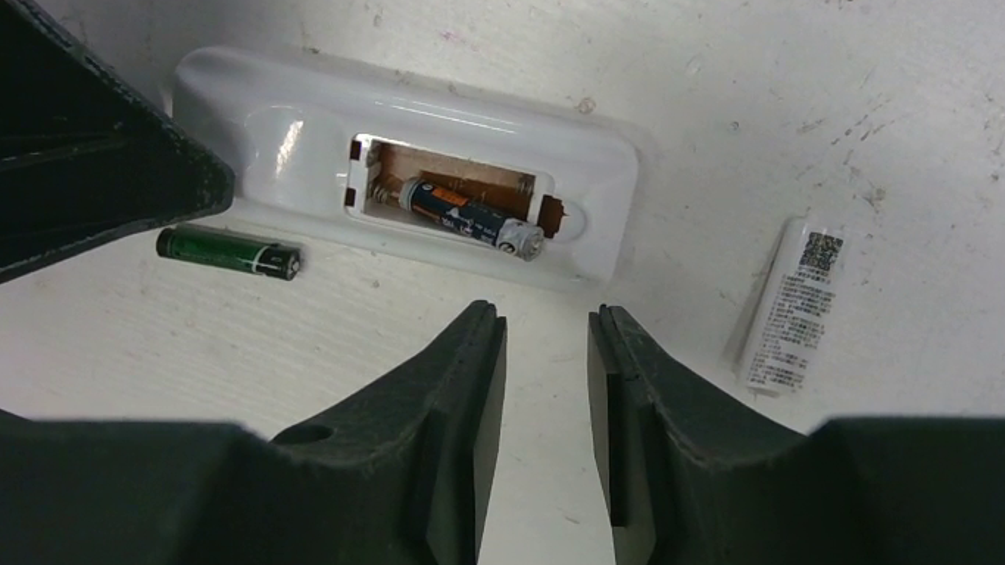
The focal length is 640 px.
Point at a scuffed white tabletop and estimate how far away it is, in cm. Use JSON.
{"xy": [895, 58], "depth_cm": 17.8}
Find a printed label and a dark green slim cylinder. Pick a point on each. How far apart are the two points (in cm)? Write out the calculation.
Printed label: at (796, 305), depth ~ 19.8 cm
Dark green slim cylinder: at (230, 252), depth ~ 20.0 cm
Difference across the image ~ 17.8 cm
Depth difference = 20.0 - 19.8 = 0.2 cm
Straight-line distance = sqrt(difference across the image**2 + depth difference**2) = sqrt(17.8**2 + 0.2**2) = 17.8 cm
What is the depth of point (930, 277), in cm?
19.7
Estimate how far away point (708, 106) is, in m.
0.185
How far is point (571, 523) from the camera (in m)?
0.235
